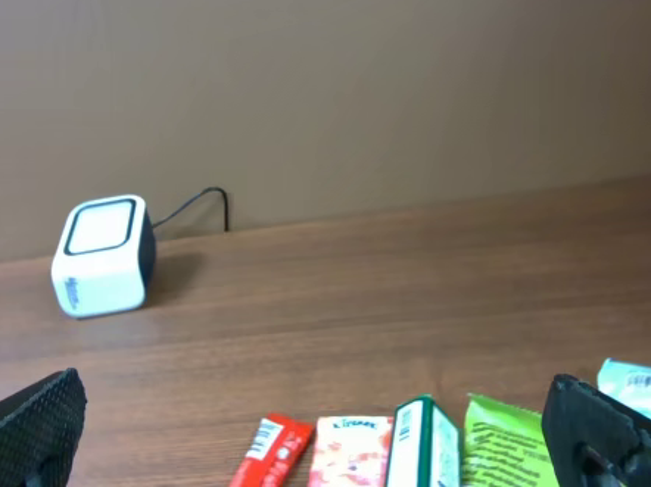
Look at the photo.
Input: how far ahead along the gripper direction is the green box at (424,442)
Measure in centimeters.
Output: approx. 10.5 centimeters
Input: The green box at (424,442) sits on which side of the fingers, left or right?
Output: right
